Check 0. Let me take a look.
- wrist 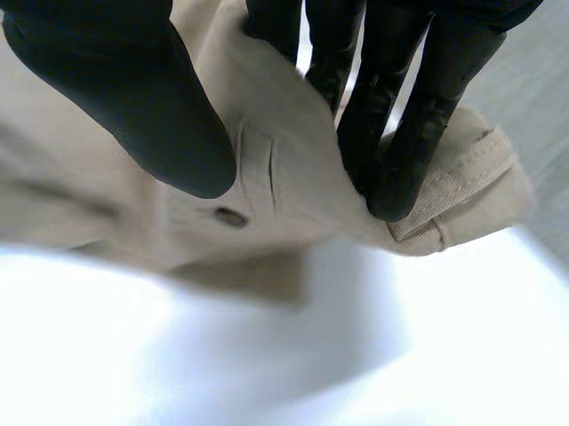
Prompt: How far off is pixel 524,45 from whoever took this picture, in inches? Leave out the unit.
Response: 23

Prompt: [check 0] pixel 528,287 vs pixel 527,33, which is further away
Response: pixel 527,33

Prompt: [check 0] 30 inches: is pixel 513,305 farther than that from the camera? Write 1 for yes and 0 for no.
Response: 0

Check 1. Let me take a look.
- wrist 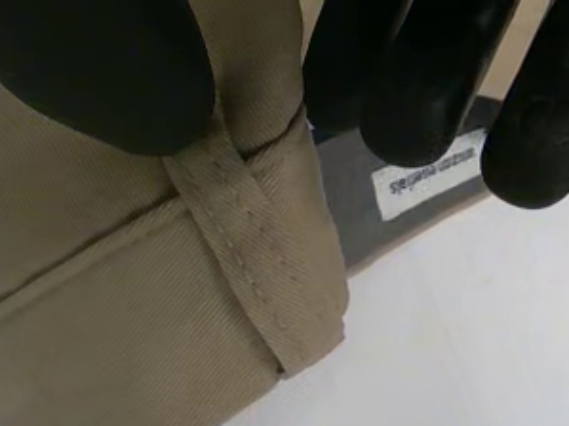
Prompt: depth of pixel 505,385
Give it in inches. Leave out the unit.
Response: 10

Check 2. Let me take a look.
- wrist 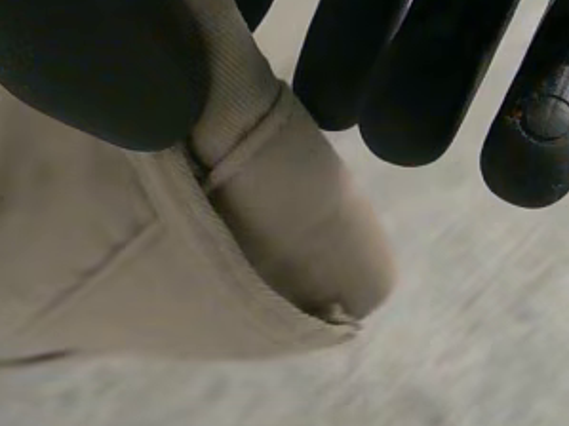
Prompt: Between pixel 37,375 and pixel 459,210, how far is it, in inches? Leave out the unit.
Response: 15

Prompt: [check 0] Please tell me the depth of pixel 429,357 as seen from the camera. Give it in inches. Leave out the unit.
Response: 11

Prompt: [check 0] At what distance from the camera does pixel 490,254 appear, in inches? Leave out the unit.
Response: 16

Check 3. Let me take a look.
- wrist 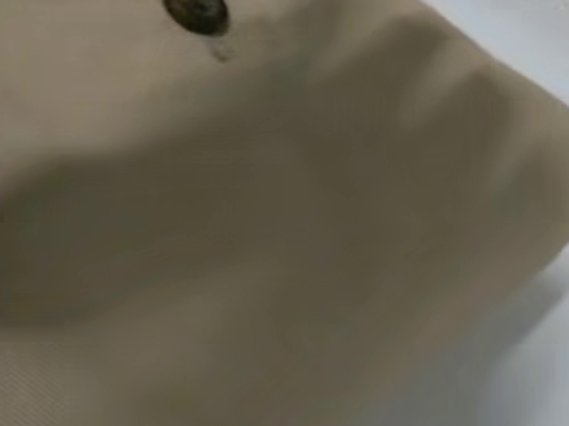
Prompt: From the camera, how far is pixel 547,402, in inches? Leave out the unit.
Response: 9

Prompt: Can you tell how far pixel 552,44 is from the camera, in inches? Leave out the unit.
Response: 19

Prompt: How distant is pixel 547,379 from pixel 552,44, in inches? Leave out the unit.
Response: 12

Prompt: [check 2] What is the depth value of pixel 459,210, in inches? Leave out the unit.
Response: 26

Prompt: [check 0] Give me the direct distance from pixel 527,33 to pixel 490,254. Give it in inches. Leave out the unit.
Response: 16

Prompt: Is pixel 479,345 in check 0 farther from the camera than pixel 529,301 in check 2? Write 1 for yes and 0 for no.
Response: 0

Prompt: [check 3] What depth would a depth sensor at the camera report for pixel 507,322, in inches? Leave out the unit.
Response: 10

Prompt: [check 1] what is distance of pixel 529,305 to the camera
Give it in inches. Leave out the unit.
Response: 11

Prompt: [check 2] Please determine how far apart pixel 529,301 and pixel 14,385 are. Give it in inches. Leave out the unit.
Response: 17

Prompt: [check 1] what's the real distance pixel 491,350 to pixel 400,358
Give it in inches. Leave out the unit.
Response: 2

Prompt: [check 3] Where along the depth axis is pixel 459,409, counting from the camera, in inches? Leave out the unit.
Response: 8

